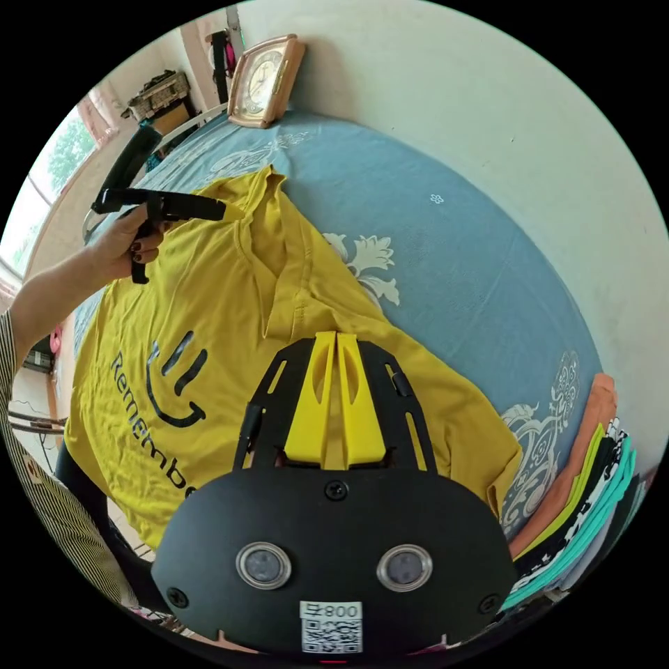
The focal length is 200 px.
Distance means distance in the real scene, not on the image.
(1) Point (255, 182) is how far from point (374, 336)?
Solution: 35.0 cm
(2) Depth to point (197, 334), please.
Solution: 22.7 cm
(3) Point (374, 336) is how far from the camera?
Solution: 20.7 cm
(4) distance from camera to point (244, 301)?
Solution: 23.3 cm
